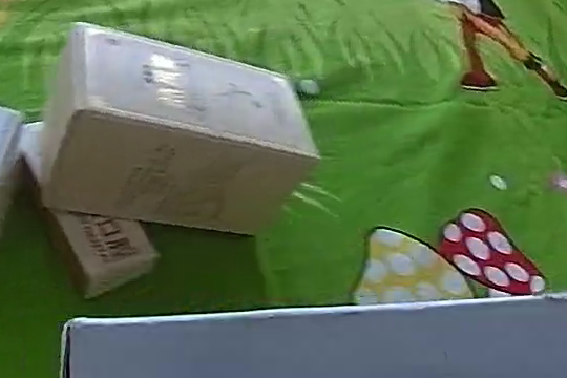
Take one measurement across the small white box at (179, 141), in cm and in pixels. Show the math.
Physical span ≈ 6.7 cm
Edge pixels: (163, 221), (198, 52)
Span in the image = sqrt((198 - 163)^2 + (221 - 52)^2) = 173 px
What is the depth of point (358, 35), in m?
0.402
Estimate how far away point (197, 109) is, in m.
0.224
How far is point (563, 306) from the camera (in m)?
0.101
